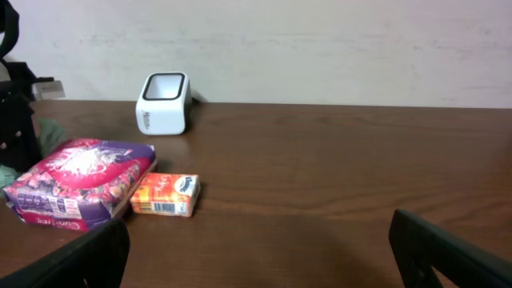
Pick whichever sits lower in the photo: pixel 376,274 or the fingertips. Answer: pixel 376,274
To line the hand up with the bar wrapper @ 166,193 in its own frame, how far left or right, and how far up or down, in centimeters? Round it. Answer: 10 left, then 11 down
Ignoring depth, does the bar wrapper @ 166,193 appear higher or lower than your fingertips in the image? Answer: higher
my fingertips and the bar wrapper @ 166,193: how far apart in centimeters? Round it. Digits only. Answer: 24
